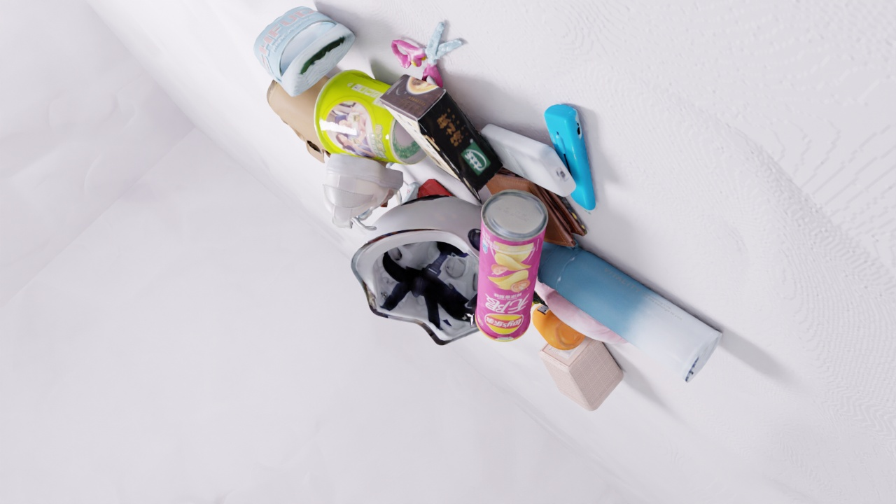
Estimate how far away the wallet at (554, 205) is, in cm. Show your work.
Edges: (496, 173), (576, 243)
Real size across the view ≈ 12.2 cm
Size in the image = sqrt((576 - 496)^2 + (243 - 173)^2) = 106 px
Focal length ≈ 640 px
Depth = focal length * real size / size in the image = 640 * 12.2 / 106 = 73.7 cm
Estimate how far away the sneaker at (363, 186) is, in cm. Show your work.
Edges: (323, 183), (403, 183)
Real size across the view ≈ 10.4 cm
Size in the image = 403 - 323 = 80 px
Depth = focal length * real size / size in the image = 640 * 10.4 / 80 = 83.2 cm
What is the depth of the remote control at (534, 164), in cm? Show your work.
Edges: (481, 134), (574, 181)
Real size across the view ≈ 10.2 cm
Size in the image = sqrt((574 - 481)^2 + (181 - 134)^2) = 104 px
Depth = focal length * real size / size in the image = 640 * 10.2 / 104 = 62.8 cm
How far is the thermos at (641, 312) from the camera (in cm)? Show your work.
Edges: (542, 248), (708, 358)
Real size across the view ≈ 22.5 cm
Size in the image = sqrt((708 - 542)^2 + (358 - 248)^2) = 199 px
Depth = focal length * real size / size in the image = 640 * 22.5 / 199 = 72.4 cm
